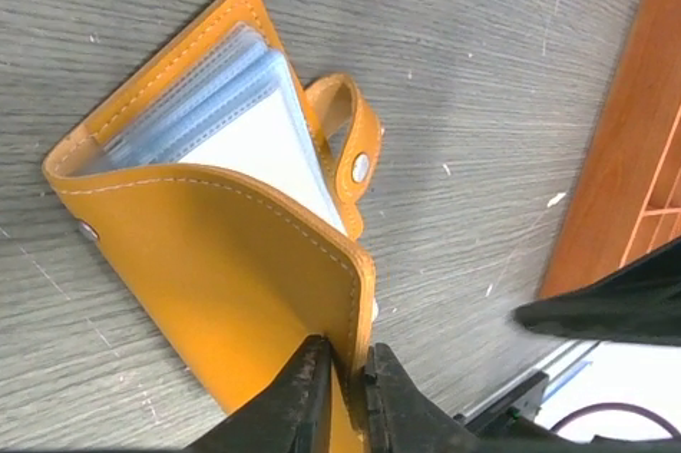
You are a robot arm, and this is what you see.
Estimate the distance between the fingertips and the card holder at (248, 278). (in mm)
29 millimeters.

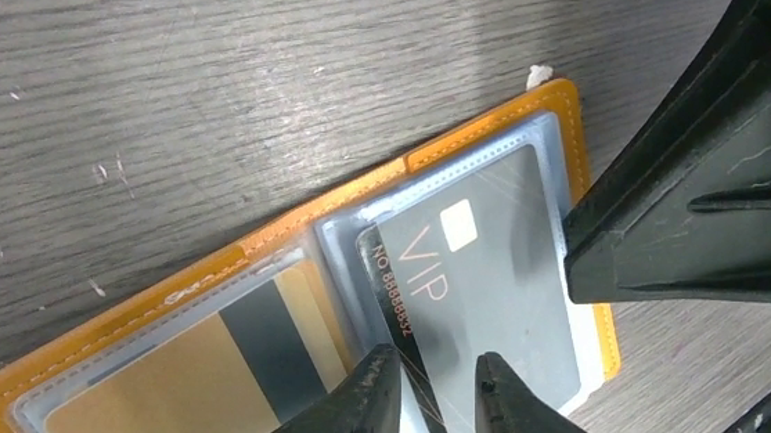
Estimate the distance between the fingertips and the card holder at (157, 379). (in mm)
64 millimeters.

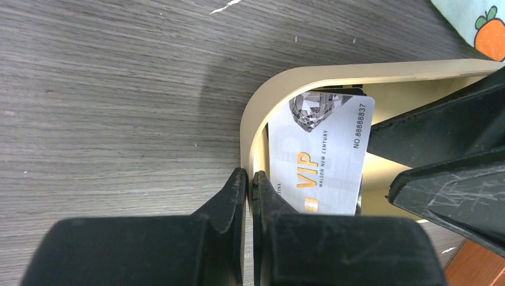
Estimate the distance between the fingertips and the tan tray at (426, 77). (in mm)
104 millimeters.

